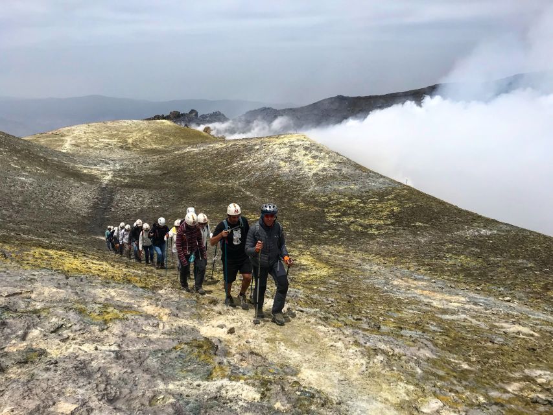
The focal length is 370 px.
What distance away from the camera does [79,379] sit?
18.8 ft

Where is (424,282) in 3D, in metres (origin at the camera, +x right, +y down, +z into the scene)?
(6.41, 3.23, 16.19)

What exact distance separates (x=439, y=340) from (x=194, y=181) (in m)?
31.9

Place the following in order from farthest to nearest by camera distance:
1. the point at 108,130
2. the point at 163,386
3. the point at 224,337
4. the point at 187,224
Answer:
the point at 108,130 → the point at 187,224 → the point at 224,337 → the point at 163,386

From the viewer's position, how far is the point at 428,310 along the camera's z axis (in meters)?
12.4

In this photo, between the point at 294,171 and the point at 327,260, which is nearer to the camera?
the point at 327,260

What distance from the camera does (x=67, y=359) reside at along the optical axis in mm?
6188

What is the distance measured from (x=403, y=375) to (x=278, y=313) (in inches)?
134

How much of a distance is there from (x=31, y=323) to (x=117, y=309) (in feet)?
5.97

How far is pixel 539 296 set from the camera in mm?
14596

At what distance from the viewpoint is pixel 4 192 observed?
86.6ft

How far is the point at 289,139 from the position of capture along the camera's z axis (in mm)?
43970

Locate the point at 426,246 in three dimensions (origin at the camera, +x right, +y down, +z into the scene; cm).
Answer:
(851, 219, 2132)

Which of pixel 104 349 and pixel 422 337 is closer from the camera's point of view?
pixel 104 349

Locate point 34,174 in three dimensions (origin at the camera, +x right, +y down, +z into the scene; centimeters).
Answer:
(-2092, -288, 3232)

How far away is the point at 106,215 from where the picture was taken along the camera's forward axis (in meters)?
28.2

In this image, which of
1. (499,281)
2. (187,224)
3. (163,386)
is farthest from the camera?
(499,281)

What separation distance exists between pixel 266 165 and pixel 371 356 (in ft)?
106

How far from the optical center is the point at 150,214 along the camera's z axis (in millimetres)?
28725

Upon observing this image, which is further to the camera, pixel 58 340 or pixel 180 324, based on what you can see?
pixel 180 324

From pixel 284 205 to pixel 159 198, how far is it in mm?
11369

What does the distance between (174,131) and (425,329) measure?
7583 cm

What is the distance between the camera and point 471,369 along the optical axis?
794 cm
